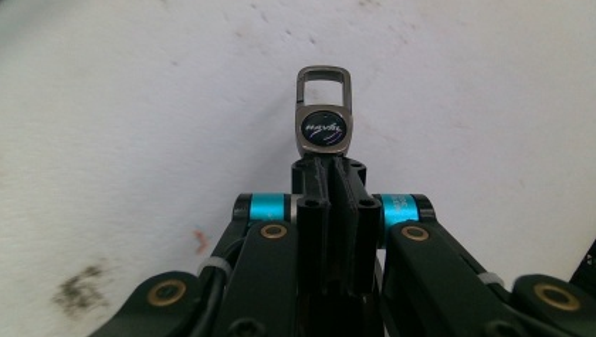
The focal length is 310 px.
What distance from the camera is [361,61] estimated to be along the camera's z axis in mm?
172

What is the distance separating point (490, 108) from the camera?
171 mm

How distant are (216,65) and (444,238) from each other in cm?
14.1

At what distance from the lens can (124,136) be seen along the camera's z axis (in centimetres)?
15.4

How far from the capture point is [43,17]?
16.5cm

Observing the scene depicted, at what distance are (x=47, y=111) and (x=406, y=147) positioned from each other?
0.609 feet

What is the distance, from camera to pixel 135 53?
0.165 meters

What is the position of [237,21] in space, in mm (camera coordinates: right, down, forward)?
(-34, -83, 172)

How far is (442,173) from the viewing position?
16.1 cm

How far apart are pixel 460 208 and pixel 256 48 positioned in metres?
0.138

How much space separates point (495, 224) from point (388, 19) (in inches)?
5.03

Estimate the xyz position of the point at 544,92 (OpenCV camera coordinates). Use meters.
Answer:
(0.141, -0.043, 0.175)

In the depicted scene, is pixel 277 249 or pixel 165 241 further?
pixel 165 241

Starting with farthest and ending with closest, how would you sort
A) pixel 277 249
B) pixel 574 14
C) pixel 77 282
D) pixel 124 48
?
pixel 574 14, pixel 124 48, pixel 77 282, pixel 277 249

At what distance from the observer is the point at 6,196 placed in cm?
14.5

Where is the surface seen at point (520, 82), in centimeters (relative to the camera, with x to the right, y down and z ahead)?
(12.7, -4.9, 17.5)

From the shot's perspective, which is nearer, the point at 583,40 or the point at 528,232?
the point at 528,232

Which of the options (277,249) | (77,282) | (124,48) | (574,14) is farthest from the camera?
(574,14)

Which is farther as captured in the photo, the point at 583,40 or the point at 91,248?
the point at 583,40

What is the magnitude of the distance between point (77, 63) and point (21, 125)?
41 mm

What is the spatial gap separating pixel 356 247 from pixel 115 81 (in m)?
0.152

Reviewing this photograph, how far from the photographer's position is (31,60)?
0.525ft

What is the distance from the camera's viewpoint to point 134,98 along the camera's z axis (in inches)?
6.26
